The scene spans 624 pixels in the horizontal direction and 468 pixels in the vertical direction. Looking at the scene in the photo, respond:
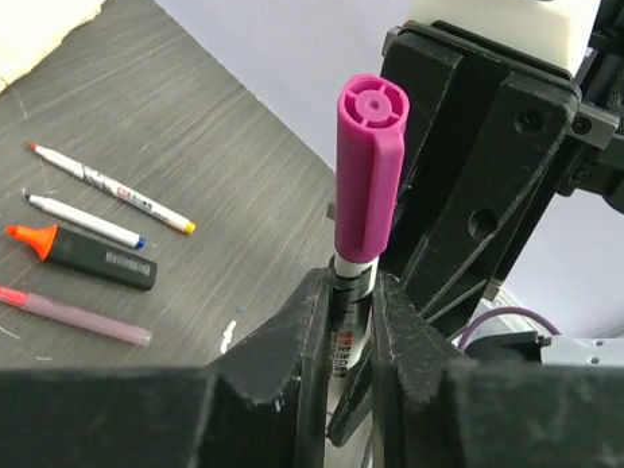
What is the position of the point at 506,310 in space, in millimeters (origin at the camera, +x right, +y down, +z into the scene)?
(259, 102, 687)

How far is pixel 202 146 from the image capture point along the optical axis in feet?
1.699

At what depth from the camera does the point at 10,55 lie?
39.5 centimetres

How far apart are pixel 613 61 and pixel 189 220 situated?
1.135ft

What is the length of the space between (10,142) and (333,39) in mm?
361

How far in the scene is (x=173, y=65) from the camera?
55.4 cm

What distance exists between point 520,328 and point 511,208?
2.040ft

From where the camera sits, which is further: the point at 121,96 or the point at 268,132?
the point at 268,132

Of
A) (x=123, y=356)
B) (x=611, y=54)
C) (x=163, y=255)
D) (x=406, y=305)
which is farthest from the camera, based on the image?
(x=163, y=255)

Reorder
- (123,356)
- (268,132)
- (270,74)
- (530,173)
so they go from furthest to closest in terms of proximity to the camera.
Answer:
1. (270,74)
2. (268,132)
3. (123,356)
4. (530,173)

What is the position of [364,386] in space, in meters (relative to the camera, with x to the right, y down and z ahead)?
(0.016, 0.046, 0.159)

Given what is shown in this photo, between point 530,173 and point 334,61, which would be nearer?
point 530,173

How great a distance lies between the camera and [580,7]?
14.8 cm

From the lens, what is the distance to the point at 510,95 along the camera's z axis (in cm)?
14.6

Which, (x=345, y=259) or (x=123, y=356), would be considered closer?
(x=345, y=259)

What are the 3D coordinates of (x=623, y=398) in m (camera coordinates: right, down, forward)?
(0.020, 0.011, 0.033)

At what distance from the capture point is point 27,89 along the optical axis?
16.85 inches

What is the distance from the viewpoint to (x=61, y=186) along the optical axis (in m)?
0.401

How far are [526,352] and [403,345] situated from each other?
34.9cm

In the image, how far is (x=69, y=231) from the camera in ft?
1.215

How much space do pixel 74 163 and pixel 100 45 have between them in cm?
15.6

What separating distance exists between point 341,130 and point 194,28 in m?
0.625

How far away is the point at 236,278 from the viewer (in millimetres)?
458
